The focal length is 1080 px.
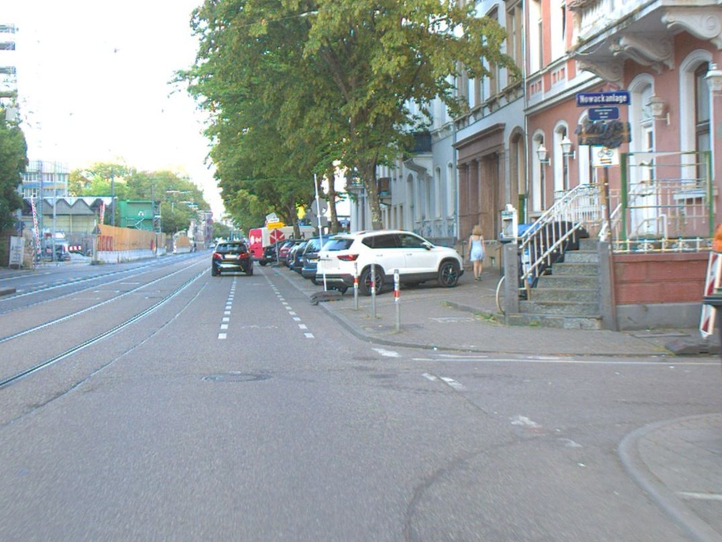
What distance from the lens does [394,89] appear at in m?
28.0

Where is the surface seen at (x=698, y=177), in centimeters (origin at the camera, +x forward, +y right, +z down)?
(1787, 555, -146)

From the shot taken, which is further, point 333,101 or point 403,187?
point 403,187

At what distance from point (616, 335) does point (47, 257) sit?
6652 cm

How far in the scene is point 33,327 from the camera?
19577 mm

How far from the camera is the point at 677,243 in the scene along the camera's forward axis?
16.8 m

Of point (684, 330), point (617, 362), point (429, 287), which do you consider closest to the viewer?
point (617, 362)

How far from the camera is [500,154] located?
35.4 m

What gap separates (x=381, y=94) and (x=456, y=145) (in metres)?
13.2

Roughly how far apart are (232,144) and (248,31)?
29.2 meters

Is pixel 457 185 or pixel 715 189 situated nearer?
pixel 715 189

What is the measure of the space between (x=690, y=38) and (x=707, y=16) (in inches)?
52.0

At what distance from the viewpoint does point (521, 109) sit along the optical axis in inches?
1300

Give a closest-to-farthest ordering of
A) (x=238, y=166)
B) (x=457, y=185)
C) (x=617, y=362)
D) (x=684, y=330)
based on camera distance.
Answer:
(x=617, y=362) → (x=684, y=330) → (x=457, y=185) → (x=238, y=166)

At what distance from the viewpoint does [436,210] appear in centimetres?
4768

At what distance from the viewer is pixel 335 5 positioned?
26.3 m

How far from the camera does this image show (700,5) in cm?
1726

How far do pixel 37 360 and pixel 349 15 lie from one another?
14.7 metres

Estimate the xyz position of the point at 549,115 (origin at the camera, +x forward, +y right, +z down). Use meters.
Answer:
(30.12, 5.25, -4.11)

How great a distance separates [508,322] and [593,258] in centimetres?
179

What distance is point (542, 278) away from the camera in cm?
1792

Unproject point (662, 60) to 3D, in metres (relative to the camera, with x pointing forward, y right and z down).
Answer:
(19.80, 5.51, -3.65)

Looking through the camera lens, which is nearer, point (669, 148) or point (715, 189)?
point (715, 189)
